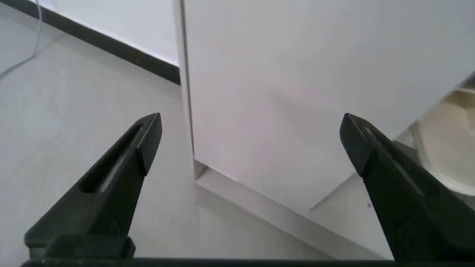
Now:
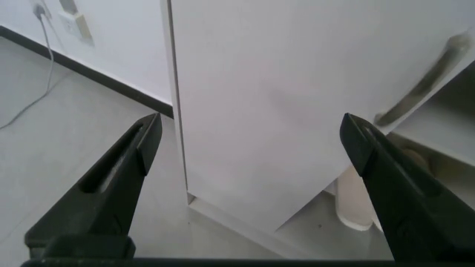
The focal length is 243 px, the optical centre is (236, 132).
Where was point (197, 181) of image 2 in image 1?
[208, 136]
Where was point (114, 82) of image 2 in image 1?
[111, 42]
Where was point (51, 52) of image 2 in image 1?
[40, 9]
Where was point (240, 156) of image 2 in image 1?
[279, 65]
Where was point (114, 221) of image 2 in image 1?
on the gripper
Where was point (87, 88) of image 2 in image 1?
[81, 51]
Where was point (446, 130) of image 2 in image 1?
out of view
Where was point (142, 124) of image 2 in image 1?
on the gripper
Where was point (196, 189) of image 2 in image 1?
[206, 151]
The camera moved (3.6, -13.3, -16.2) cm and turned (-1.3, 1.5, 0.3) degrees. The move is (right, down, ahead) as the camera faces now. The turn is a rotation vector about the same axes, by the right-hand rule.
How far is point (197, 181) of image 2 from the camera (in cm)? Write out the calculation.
In image 1: (208, 136)
Lens distortion: small
Without the rotation = (208, 136) rotated by (1.3, -1.5, -0.3) degrees = (202, 131)
Parallax in y = 131 - 181 = -50 px
Pixels from centre = 131 - 132 = -1 px
Depth = (focal length * move down - pixels from centre * move ahead) / parallax = (243 * (-13.3) - (-1) * (-16.2)) / (-50) = (-3231.9 - 16.2) / (-50) = -3248.1 / (-50) = 65.0 cm
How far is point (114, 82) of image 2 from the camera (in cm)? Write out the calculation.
In image 1: (111, 42)
Lens distortion: small
Without the rotation = (111, 42) rotated by (1.3, -1.5, -0.3) degrees = (101, 35)
Parallax in y = 35 - 82 = -47 px
Pixels from centre = 35 - 132 = -97 px
Depth = (focal length * move down - pixels from centre * move ahead) / parallax = (243 * (-13.3) - (-97) * (-16.2)) / (-47) = (-3231.9 - 1571.4) / (-47) = -4803.3 / (-47) = 102.2 cm
